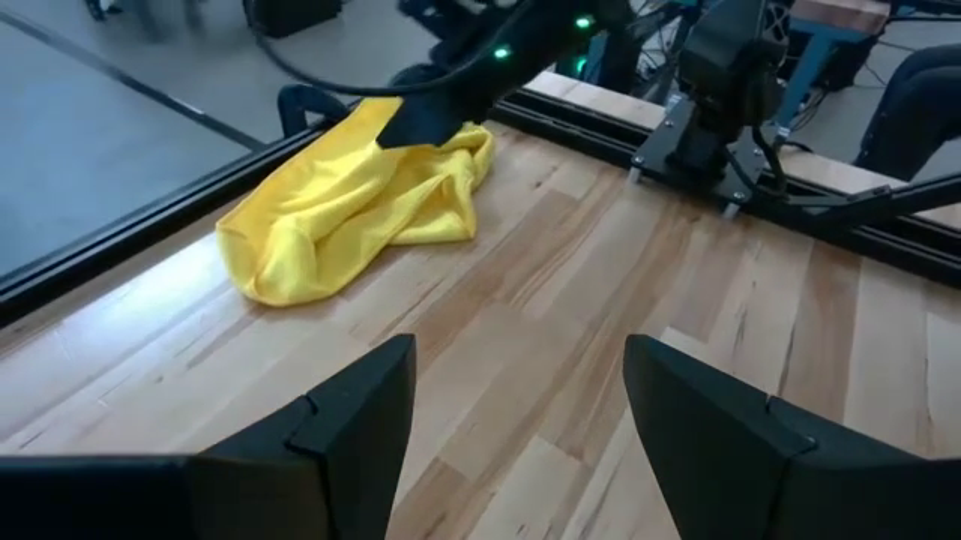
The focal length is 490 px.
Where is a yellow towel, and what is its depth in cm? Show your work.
Pixel: (358, 197)
Edges: (220, 250), (491, 139)
Apparent size = sqrt((491 - 220)**2 + (250 - 139)**2) = 293 px
Real size ~ 29.5 cm
Depth = focal length * real size / apparent size = 490 * 29.5 / 293 = 49.3 cm
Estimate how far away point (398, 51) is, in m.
3.075
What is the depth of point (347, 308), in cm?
39.6
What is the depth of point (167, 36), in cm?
301.9
